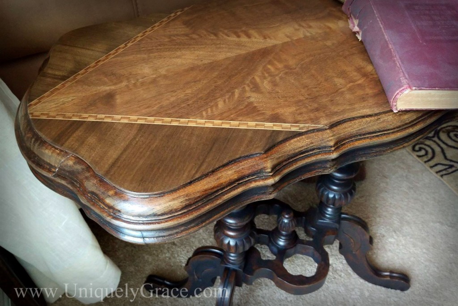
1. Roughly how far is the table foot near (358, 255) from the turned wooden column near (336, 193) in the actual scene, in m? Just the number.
0.17
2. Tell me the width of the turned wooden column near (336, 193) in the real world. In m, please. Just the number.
0.07
